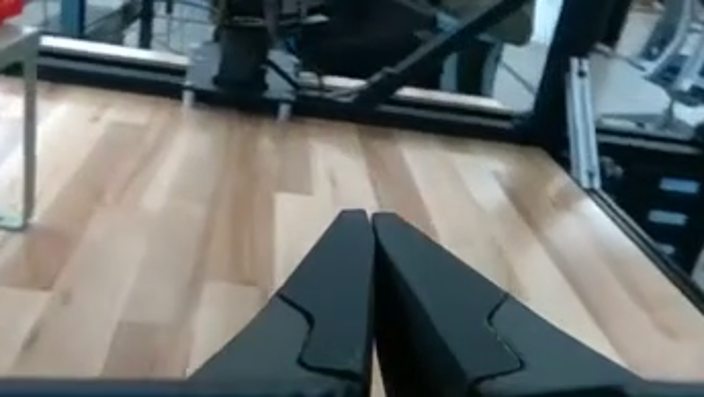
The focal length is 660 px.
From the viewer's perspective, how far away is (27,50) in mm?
335

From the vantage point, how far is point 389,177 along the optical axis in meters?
0.503

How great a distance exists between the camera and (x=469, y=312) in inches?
2.90

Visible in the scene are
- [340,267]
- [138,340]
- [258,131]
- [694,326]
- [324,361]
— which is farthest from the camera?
[258,131]

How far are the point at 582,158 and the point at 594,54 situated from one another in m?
0.112

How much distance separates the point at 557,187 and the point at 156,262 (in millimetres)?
329

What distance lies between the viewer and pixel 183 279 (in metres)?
0.354

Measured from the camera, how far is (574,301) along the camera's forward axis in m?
0.405

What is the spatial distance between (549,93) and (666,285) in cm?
22.0

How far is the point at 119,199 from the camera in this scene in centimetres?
40.9

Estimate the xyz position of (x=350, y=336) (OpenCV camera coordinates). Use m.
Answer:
(0.000, 0.014, 0.068)

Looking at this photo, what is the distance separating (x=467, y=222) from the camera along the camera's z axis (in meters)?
0.465

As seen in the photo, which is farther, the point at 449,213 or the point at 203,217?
the point at 449,213

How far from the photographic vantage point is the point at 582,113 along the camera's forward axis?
0.563 meters

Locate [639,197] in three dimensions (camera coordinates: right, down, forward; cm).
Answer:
(24.3, -0.2, 58.1)

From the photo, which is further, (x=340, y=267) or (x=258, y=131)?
(x=258, y=131)

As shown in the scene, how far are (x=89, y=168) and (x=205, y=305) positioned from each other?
0.518 ft

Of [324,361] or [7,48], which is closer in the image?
[324,361]

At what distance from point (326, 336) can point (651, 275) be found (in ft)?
1.405

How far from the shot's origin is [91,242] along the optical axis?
0.367 meters

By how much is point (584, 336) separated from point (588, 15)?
32.3 cm

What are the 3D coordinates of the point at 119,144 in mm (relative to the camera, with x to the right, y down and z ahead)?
(-170, -40, 471)

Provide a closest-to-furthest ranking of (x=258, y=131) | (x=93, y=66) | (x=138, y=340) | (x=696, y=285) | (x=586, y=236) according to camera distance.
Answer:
(x=138, y=340) → (x=696, y=285) → (x=586, y=236) → (x=258, y=131) → (x=93, y=66)
